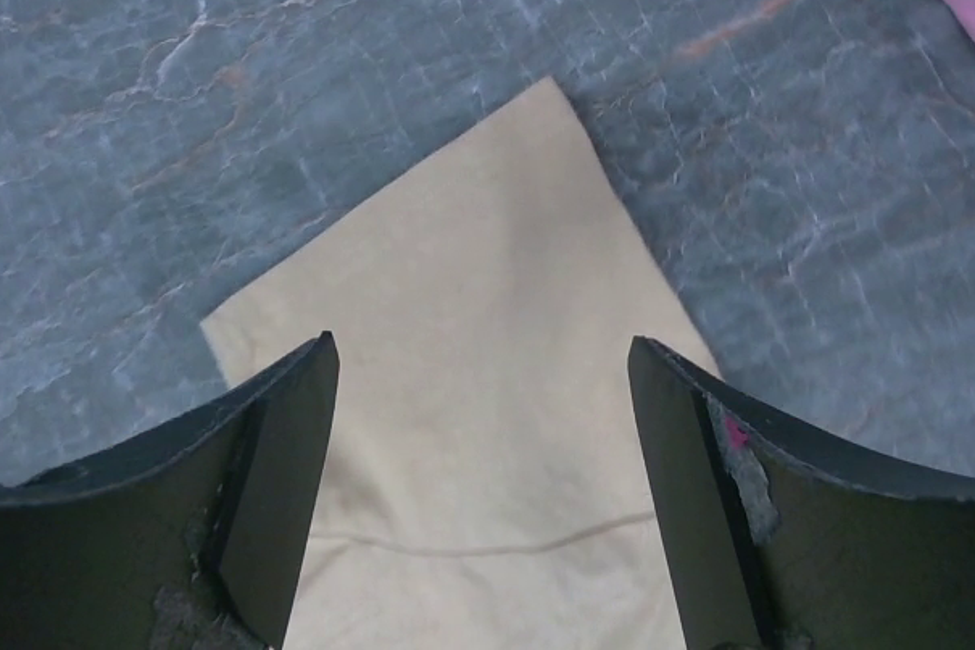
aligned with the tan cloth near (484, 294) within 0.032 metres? nope
